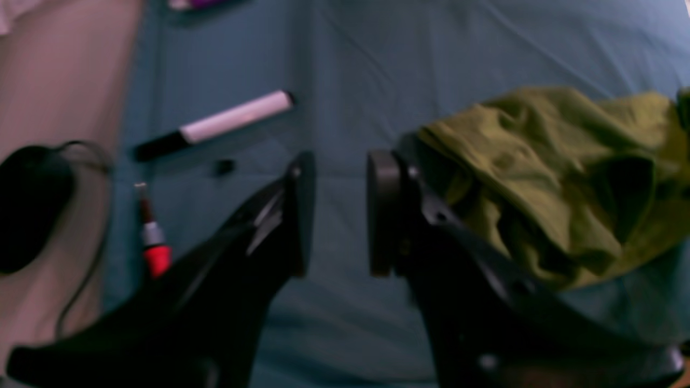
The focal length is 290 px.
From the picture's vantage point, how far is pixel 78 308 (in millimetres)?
228

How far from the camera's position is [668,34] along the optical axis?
387mm

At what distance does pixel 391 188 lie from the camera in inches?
3.71

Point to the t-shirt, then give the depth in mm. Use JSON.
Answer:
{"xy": [560, 177], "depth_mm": 279}

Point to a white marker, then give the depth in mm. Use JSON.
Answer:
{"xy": [215, 125], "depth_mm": 265}

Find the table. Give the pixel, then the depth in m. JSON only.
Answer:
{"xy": [485, 48], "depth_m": 0.342}

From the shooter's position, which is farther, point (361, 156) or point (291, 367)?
point (361, 156)

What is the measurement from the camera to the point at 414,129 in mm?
303

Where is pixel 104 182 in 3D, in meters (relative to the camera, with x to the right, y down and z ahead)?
(-0.215, -0.012, 0.253)

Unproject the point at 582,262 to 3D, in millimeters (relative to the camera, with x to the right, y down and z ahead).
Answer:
(200, 56, 251)

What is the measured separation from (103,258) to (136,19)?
0.777ft

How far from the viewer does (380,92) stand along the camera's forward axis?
310 mm

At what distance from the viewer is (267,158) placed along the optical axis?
0.28 m

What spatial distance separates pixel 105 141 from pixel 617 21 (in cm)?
61.6

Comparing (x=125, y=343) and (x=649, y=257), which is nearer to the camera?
(x=125, y=343)

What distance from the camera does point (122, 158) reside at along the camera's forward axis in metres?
0.25

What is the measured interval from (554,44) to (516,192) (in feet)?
0.78

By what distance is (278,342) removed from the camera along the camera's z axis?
238 mm

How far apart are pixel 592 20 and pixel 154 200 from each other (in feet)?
1.81

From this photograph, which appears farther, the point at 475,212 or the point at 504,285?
the point at 475,212
